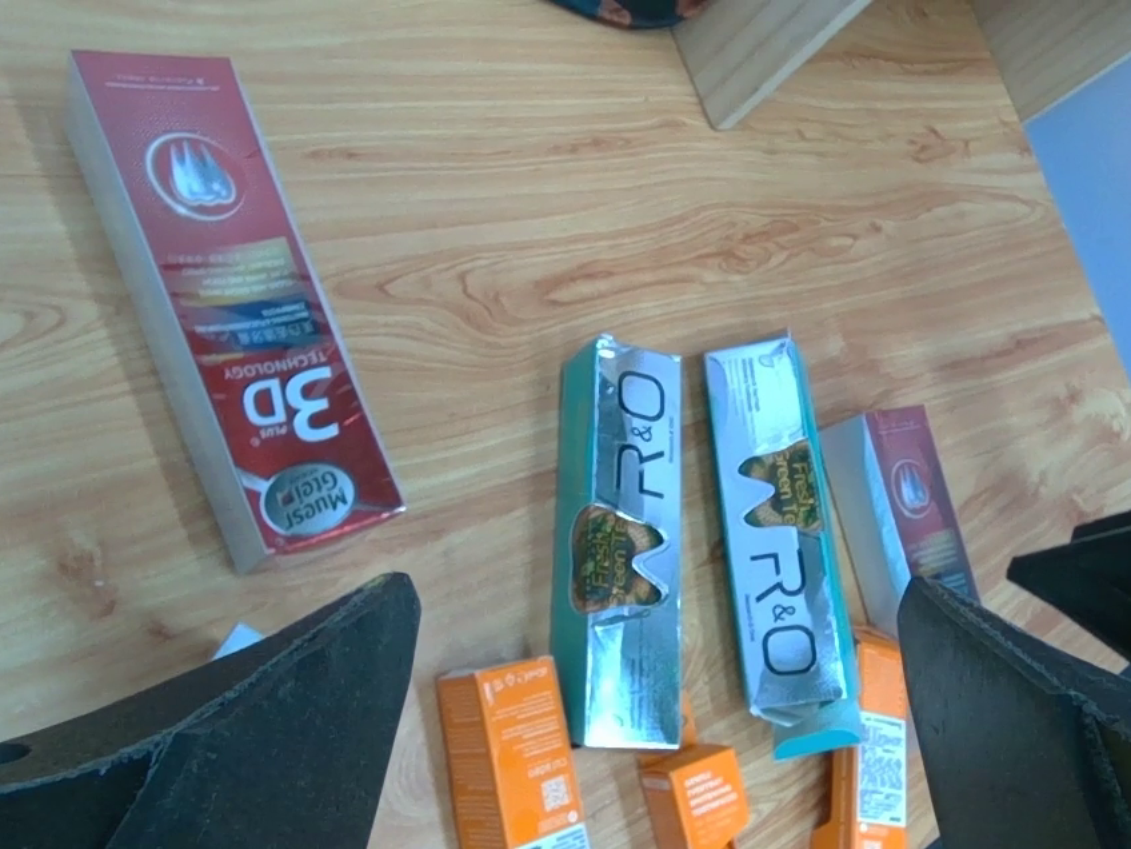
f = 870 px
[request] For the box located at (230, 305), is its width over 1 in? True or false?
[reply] true
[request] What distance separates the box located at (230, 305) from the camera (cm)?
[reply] 31.9 cm
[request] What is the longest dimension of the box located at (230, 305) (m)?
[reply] 0.197 m
